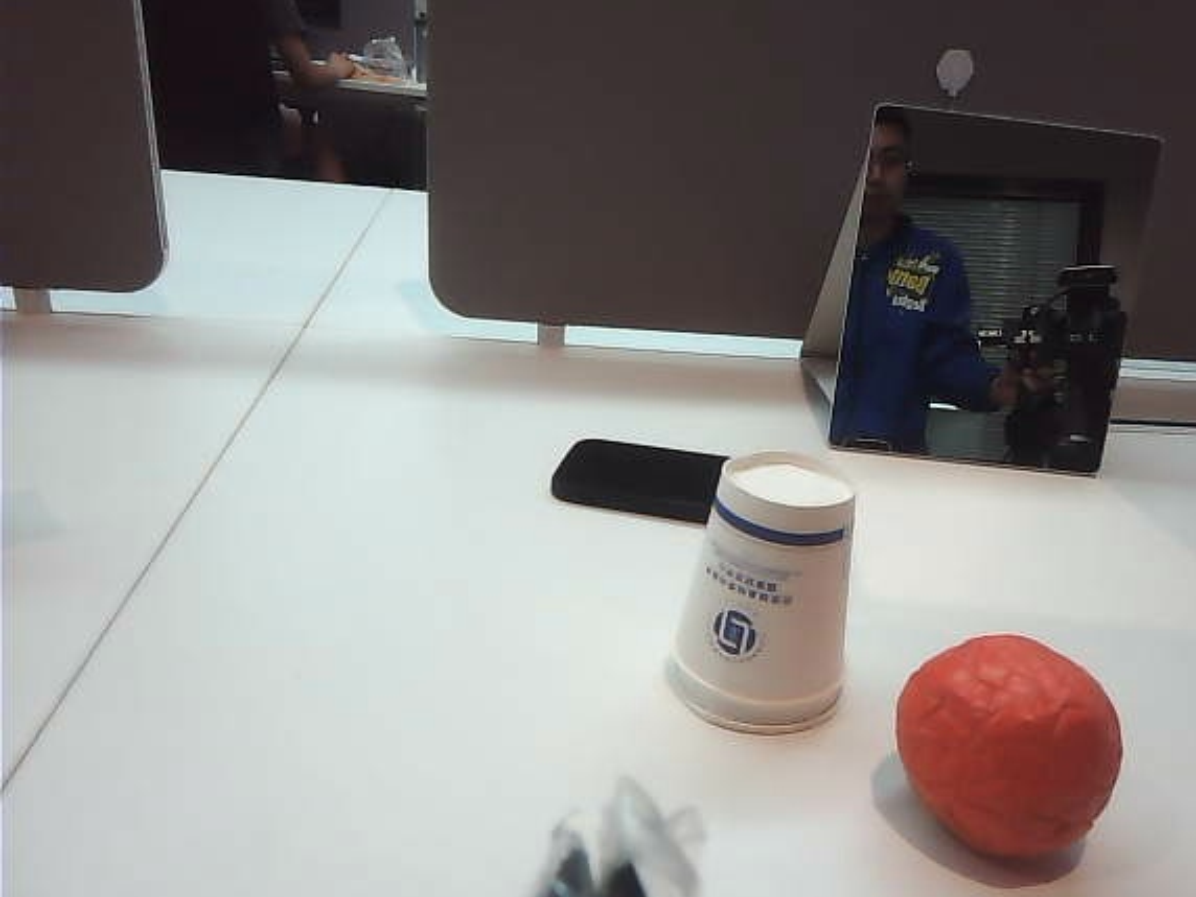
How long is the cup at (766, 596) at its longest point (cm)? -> 11.4 centimeters.
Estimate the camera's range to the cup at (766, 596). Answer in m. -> 0.363 meters.
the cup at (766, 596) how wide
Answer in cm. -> 6.1 centimeters.
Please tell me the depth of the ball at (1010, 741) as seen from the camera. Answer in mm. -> 305 millimeters.
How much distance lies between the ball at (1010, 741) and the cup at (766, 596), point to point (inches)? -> 4.0 inches.
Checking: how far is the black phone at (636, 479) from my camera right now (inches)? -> 22.2 inches.
